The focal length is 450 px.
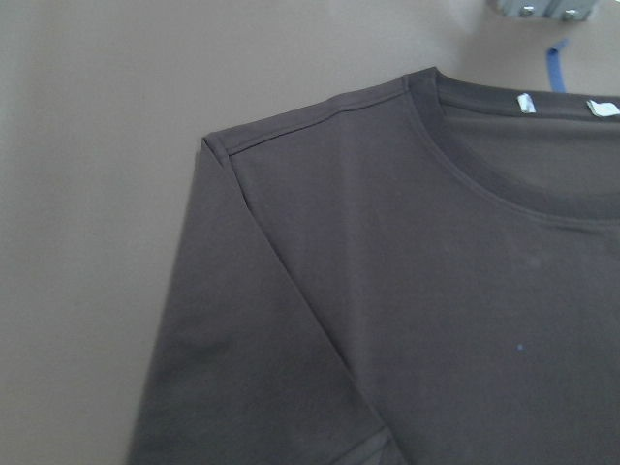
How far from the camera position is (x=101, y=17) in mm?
313

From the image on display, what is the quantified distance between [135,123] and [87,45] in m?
0.075

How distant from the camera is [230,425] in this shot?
0.214 m

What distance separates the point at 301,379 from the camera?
0.224 m

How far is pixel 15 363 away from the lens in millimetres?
219

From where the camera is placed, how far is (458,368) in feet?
0.757

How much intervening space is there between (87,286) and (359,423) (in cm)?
15.6

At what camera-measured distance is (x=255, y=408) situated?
21.8 cm

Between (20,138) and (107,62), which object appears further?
(107,62)

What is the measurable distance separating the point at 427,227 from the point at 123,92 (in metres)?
0.209

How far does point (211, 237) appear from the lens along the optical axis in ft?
0.829

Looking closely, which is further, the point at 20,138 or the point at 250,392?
the point at 20,138

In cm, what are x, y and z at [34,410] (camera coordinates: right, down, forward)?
(-13.0, 8.3, 21.2)

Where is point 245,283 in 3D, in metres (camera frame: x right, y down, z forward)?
(-0.035, 0.026, 0.243)

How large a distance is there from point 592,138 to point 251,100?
0.227m

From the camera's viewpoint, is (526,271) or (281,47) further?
(281,47)

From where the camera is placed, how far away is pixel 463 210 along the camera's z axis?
0.270 metres

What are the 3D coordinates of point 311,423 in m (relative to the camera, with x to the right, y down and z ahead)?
(0.000, 0.090, 0.216)

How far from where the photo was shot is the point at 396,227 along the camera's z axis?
26.3cm

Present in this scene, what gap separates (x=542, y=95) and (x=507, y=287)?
14.6 cm

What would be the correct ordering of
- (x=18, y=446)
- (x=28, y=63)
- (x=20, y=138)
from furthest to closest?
(x=28, y=63) → (x=20, y=138) → (x=18, y=446)

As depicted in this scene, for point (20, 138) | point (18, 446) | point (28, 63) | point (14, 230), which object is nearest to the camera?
point (18, 446)

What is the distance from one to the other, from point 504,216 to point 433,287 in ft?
0.218
